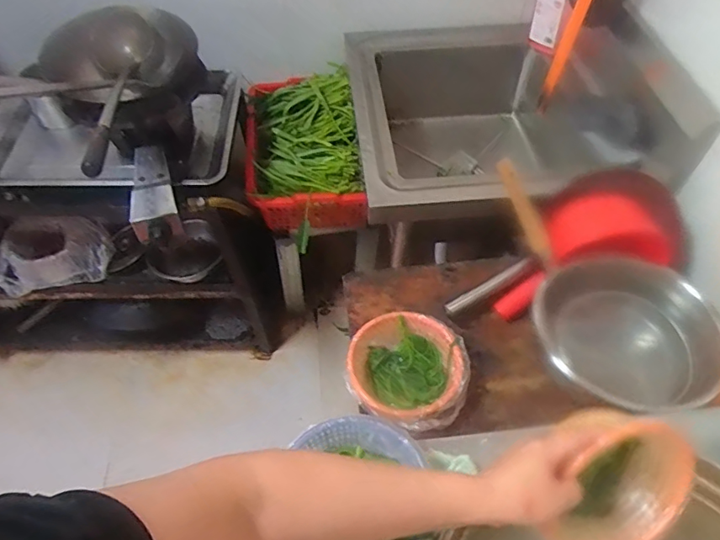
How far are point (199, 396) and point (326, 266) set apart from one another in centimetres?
66.7

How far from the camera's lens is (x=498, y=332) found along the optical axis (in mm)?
939

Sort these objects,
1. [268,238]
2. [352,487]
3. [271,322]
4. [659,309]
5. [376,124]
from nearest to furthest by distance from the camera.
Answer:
[352,487] < [659,309] < [376,124] < [268,238] < [271,322]

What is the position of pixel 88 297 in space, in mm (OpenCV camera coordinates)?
(-787, 79, 1510)

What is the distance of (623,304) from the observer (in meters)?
0.853

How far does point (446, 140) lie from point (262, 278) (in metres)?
0.689

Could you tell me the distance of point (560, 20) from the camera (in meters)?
1.247

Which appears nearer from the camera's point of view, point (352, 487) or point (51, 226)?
point (352, 487)

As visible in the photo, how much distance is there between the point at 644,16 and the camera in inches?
45.25

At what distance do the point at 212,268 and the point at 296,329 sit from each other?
511 millimetres

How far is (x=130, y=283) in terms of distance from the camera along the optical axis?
4.715 ft

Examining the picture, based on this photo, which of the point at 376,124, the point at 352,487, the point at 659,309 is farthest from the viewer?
the point at 376,124

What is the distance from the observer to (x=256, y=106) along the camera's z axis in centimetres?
143.9

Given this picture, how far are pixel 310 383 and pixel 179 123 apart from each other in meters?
0.983

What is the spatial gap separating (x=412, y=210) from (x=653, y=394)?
51.5cm

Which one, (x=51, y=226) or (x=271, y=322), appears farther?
(x=271, y=322)

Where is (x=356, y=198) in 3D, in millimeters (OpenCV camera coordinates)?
(-9, -173, 1265)

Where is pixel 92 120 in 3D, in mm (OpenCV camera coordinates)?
(-560, -313, 1091)

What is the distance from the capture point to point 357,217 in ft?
4.517

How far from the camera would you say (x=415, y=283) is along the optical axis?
103.1 cm

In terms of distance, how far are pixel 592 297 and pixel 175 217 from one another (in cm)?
76.7

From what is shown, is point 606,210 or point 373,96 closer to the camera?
point 606,210

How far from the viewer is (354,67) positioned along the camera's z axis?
1.218m
